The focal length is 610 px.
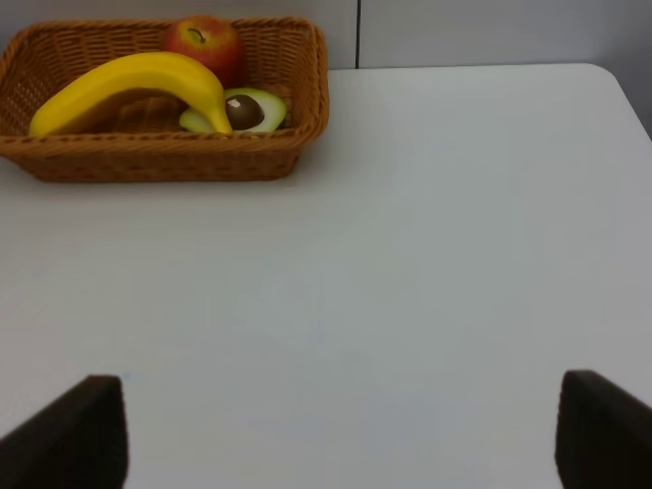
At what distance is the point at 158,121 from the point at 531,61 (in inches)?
14.75

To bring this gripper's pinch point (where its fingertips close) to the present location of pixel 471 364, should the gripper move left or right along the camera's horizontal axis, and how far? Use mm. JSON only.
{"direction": "right", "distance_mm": 90}

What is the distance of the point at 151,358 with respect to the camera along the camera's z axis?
0.397 metres

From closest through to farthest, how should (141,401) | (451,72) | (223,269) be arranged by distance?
(141,401) < (223,269) < (451,72)

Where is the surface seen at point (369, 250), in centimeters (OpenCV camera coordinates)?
(3.4, 0.1, 46.0)

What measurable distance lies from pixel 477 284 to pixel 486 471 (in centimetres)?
13.5

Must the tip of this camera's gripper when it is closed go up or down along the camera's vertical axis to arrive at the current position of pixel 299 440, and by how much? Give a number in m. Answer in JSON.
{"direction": "down", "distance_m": 0.081}

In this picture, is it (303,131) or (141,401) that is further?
(303,131)

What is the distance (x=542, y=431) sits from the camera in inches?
14.34

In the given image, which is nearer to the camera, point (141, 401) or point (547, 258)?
point (141, 401)

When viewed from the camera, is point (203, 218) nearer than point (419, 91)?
Yes

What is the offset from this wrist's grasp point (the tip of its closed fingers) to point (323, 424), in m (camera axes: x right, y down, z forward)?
(-0.005, 0.074, 0.247)

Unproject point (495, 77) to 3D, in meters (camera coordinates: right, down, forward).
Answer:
(0.171, -0.169, 0.614)

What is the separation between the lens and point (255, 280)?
44.0cm

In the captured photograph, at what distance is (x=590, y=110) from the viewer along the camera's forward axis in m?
0.577

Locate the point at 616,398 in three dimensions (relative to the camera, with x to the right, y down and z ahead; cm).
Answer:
(4.8, 2.5, 10.3)

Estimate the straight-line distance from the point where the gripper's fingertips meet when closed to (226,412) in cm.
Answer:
26.9

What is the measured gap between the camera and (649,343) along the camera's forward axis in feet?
1.330

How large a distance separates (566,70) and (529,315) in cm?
31.8

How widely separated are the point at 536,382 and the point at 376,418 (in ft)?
0.342

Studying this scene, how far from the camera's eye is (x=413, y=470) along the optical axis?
34.8 cm

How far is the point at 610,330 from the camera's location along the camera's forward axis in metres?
0.412

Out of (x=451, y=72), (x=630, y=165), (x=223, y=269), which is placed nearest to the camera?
(x=223, y=269)

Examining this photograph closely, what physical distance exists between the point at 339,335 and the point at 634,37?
44.6 centimetres

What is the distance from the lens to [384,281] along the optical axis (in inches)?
17.31

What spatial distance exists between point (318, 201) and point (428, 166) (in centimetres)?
10.3

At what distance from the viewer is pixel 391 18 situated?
59.1 cm
